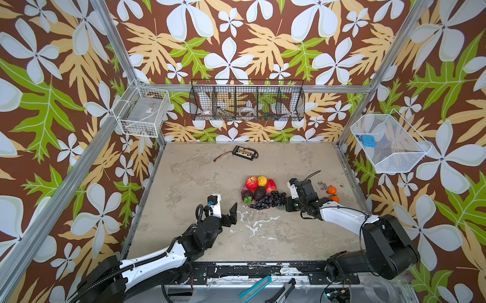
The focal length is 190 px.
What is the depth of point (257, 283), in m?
0.743
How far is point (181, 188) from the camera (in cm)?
101.1
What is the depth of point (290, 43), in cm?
79.7
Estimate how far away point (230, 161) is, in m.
1.138
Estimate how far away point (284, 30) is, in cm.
76.2
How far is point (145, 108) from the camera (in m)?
0.879
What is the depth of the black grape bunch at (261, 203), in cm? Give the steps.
Opposite edges: (251, 203), (271, 203)
Physical size ≈ 9.9 cm
Size in pixels = 271 - 251 = 20 px
Distance from the camera = focal length * physical size / size in pixels = 190 * 9.9 / 20 = 94.0 cm
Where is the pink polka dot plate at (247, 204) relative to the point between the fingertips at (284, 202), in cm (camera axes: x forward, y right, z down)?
0.1, -18.3, 1.0
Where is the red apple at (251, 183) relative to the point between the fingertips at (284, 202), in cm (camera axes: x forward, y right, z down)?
1.9, -16.3, -9.2
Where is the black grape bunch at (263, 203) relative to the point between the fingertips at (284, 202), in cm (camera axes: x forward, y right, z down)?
-2.1, -10.6, 0.2
